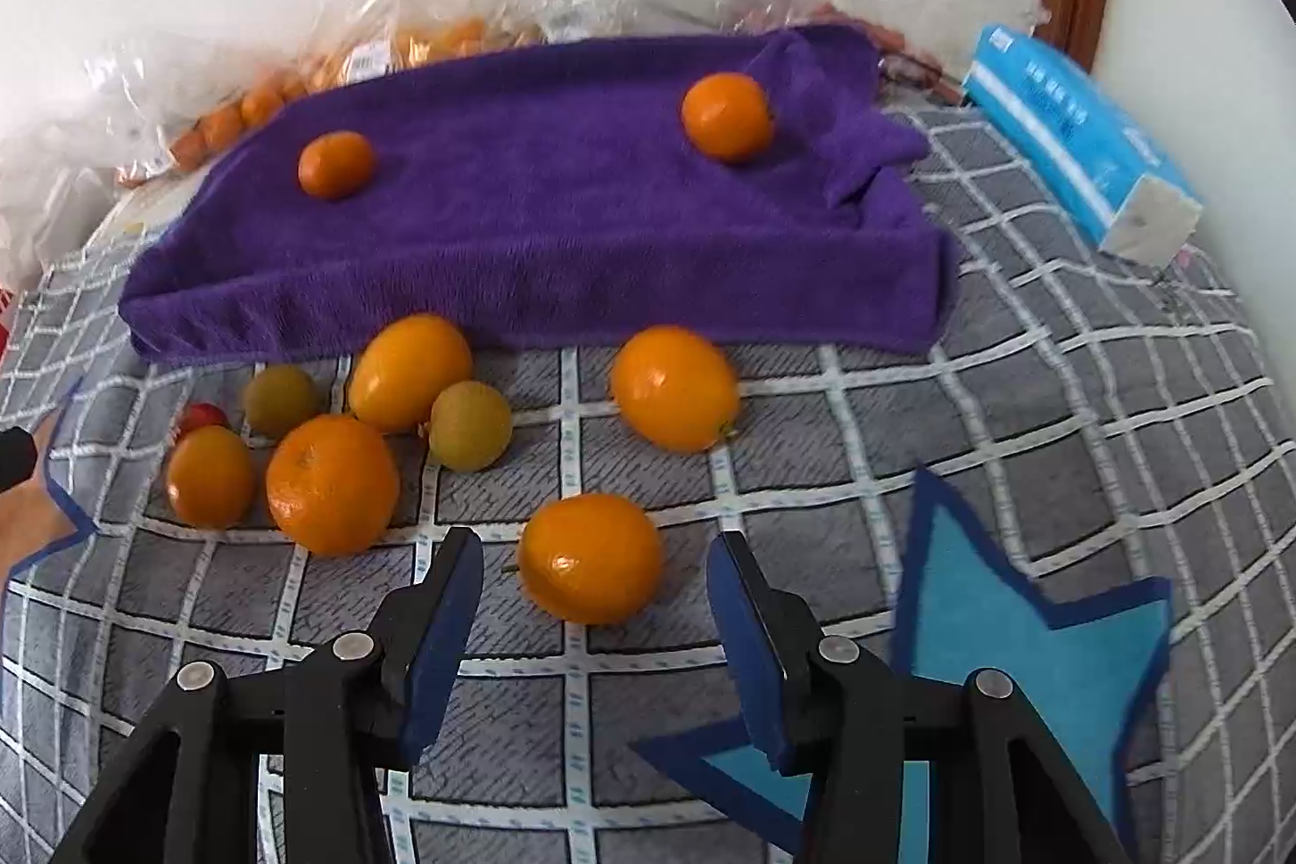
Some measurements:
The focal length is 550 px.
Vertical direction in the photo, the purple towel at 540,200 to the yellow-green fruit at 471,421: down.
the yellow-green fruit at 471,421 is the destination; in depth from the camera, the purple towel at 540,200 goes closer
